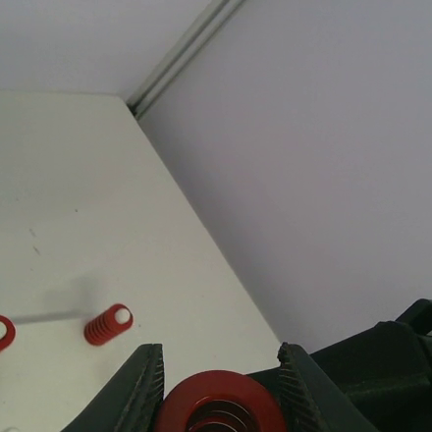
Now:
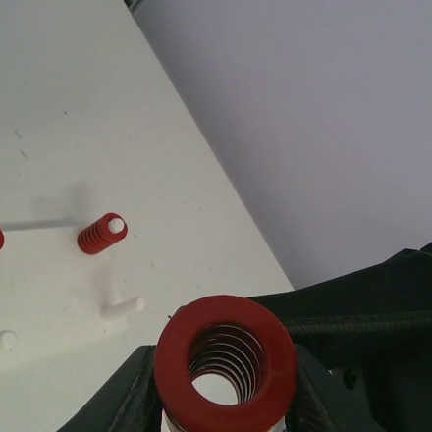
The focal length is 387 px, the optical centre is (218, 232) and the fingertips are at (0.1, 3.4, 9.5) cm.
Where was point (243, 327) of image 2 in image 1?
[236, 400]
